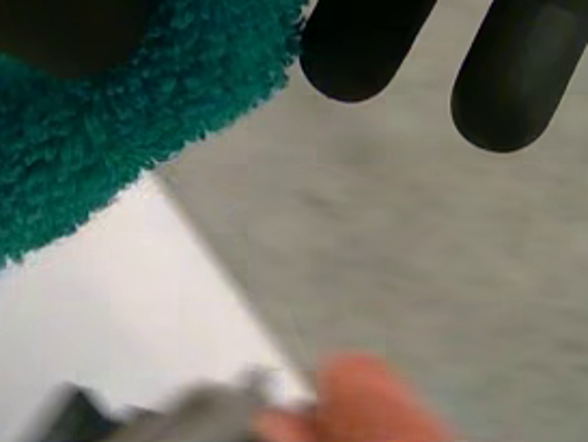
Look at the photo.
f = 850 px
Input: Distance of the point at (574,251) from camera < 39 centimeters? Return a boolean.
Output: false
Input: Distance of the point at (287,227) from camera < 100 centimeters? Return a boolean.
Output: true
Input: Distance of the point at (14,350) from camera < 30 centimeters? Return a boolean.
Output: false
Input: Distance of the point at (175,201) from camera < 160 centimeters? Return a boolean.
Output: true
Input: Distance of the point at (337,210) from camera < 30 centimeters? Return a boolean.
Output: false
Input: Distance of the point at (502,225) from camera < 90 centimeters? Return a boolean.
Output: true
